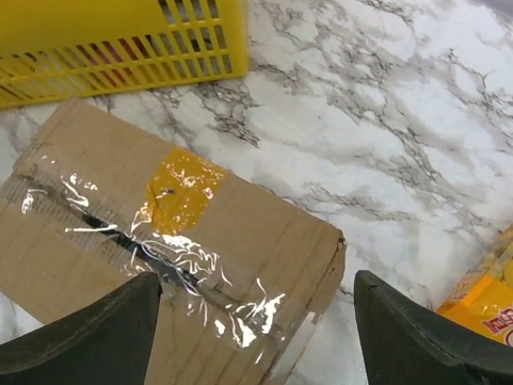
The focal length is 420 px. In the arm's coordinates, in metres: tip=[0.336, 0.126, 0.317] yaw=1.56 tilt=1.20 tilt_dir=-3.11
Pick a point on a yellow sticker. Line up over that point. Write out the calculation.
Yellow sticker: pixel (180, 190)
Spot straight below the gripper: (286, 317)
Offset right in the image ≈ -0.074 m
Offset up in the image ≈ 0.090 m
Image right, in the arm's axes = (cos(yaw), sin(yaw)) = (cos(1.56), sin(1.56)) = (0.011, 1.000)
Image up, in the arm's axes = (-sin(yaw), cos(yaw)) = (-1.000, 0.011)
Move = offset right * image right + offset up * image up = -0.074 * (0.011, 1.000) + 0.090 * (-1.000, 0.011) = (-0.091, -0.073) m
Goal = tip + move = (0.336, 0.126) + (-0.091, -0.073) = (0.245, 0.053) m
Length of the move = sqrt((-0.091)^2 + (-0.073)^2) = 0.117 m
Lined up before the move (within 0.02 m)? 0.117 >= 0.02, so no
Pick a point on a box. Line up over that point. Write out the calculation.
Box: pixel (102, 204)
Spot straight below the gripper: (286, 317)
Offset right in the image ≈ -0.131 m
Offset up in the image ≈ 0.083 m
Image right, in the arm's axes = (cos(yaw), sin(yaw)) = (cos(1.56), sin(1.56)) = (0.011, 1.000)
Image up, in the arm's axes = (-sin(yaw), cos(yaw)) = (-1.000, 0.011)
Move = offset right * image right + offset up * image up = -0.131 * (0.011, 1.000) + 0.083 * (-1.000, 0.011) = (-0.084, -0.130) m
Goal = tip + move = (0.336, 0.126) + (-0.084, -0.130) = (0.252, -0.004) m
Length of the move = sqrt((-0.084)^2 + (-0.130)^2) = 0.155 m
Lined up before the move (within 0.02 m)? 0.155 >= 0.02, so no
